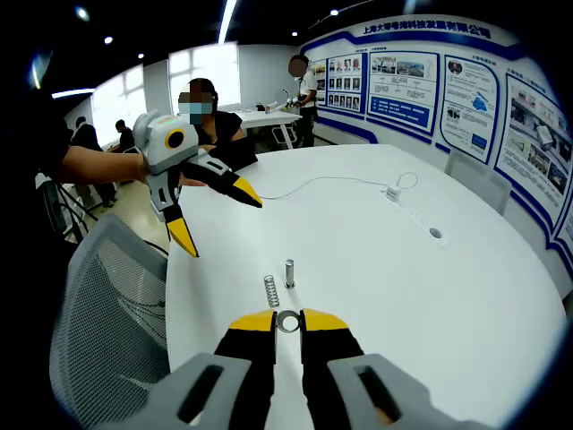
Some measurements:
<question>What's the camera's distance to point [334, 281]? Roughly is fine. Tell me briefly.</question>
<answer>Looks like 11 inches.</answer>
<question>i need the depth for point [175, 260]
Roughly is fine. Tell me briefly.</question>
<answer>It's roughly 13 inches from the lens.</answer>
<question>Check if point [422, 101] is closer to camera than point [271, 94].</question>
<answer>yes</answer>
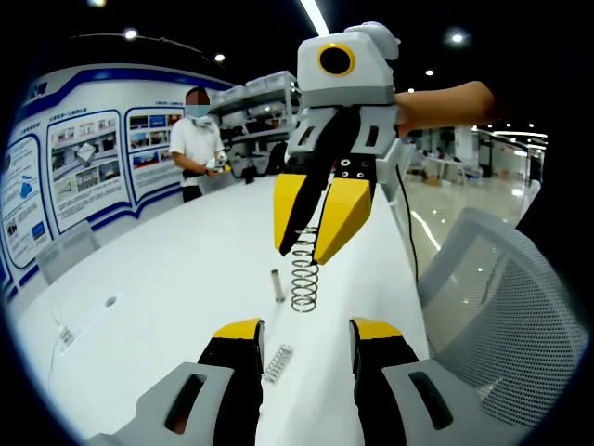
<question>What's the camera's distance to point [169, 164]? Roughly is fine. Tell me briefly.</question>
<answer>Looks like 77 inches.</answer>
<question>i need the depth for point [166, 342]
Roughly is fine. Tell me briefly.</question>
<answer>It's roughly 8 inches from the lens.</answer>
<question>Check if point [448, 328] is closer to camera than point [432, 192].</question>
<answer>yes</answer>
